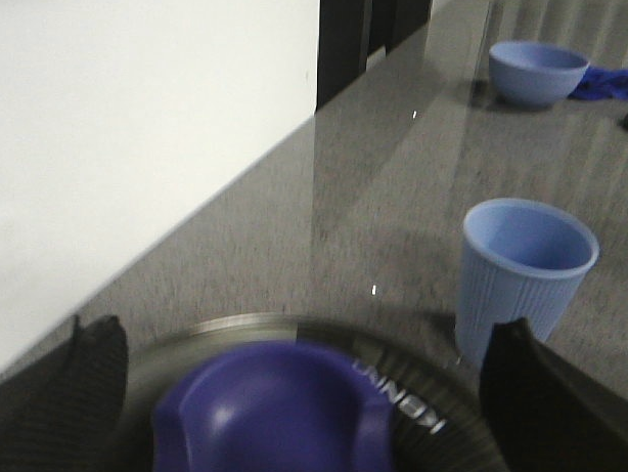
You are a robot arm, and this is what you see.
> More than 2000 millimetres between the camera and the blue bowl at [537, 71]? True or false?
false
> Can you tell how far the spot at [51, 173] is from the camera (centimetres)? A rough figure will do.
approximately 36 centimetres
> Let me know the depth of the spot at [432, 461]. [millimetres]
approximately 162 millimetres
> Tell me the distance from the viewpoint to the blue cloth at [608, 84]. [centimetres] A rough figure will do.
approximately 81 centimetres
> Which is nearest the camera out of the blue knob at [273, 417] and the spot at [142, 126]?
the blue knob at [273, 417]
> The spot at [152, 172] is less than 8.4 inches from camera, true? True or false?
false
